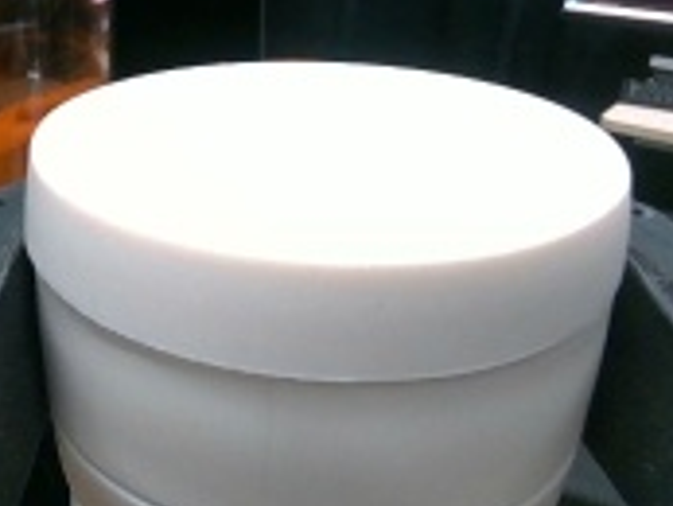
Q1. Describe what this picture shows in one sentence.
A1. A white, round lidded container is seen close up, with dark parts on either side of it and a dark, blurry background.

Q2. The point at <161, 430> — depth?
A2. The depth of the point at <161, 430> is 7.0 centimeters.

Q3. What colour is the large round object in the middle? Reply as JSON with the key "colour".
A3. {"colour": "white"}

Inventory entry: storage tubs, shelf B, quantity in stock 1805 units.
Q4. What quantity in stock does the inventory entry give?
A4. 1805 units

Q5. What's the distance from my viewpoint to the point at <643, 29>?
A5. The z-distance from the camera to the point at <643, 29> is 204.7 centimeters.

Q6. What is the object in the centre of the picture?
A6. It is a round container with a lid.

